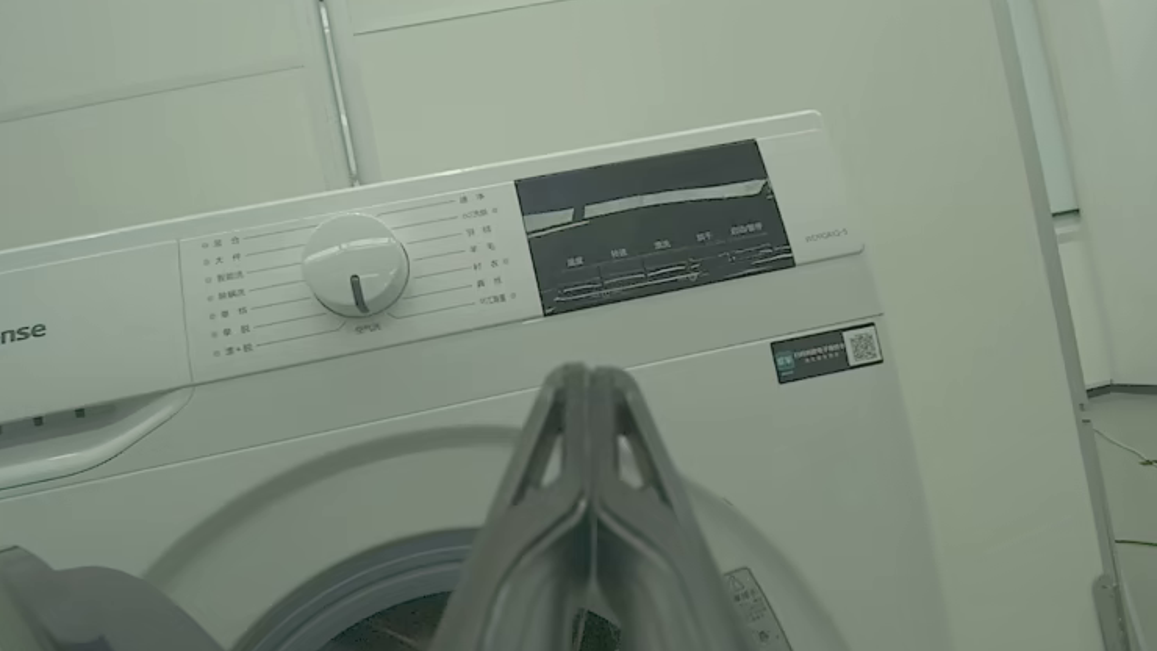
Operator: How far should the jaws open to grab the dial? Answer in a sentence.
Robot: In reality, the dial is 5.2 centimeters wide.
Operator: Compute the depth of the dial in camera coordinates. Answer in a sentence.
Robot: From where the picture was taken, the dial is about 36.2 centimeters away.
